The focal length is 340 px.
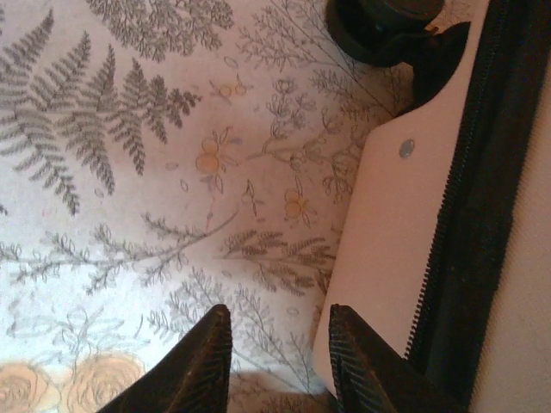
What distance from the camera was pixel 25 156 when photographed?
0.161 metres

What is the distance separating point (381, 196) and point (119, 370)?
0.530 feet

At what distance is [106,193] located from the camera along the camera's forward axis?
17.2cm

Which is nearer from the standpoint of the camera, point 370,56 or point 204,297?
point 204,297

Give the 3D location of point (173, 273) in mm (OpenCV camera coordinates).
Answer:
(-55, 36, 181)

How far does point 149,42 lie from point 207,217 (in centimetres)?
10.1

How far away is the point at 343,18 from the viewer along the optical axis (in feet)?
0.675

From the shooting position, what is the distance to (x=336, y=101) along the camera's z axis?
21.7 centimetres

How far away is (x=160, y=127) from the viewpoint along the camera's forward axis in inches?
7.16

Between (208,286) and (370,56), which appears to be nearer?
(208,286)

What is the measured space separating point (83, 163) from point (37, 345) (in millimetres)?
91

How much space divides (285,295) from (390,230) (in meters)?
0.077

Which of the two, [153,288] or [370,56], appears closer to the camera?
[153,288]

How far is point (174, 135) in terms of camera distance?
184 millimetres

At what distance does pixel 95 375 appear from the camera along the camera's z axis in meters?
0.167

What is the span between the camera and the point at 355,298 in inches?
6.76

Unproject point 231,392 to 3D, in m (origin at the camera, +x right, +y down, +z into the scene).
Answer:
(-0.025, 0.106, 0.189)

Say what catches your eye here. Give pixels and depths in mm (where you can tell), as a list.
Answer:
- wheel (379,27): 197 mm
- white shell (392,233)
